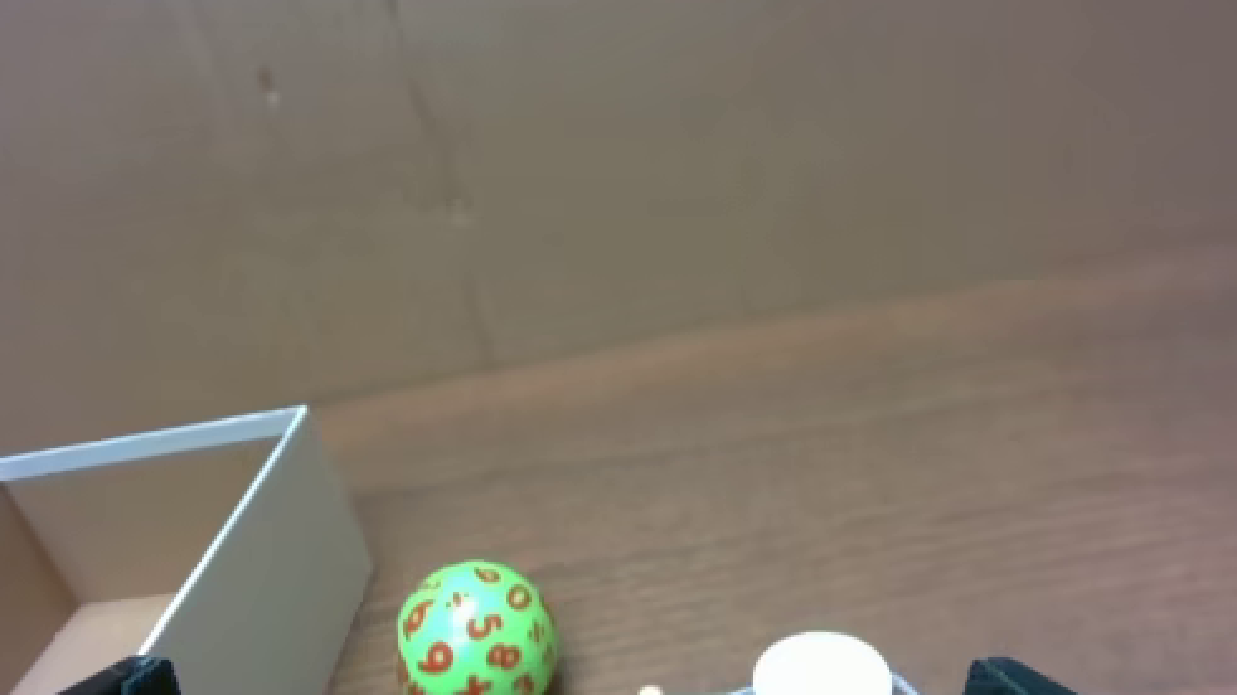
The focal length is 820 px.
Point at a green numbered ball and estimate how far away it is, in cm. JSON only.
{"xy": [477, 638], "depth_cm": 30.1}
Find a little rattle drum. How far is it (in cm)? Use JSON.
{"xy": [825, 686], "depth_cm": 30.5}
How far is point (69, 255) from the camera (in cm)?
60.7
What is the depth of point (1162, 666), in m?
0.292
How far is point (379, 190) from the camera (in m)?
0.578
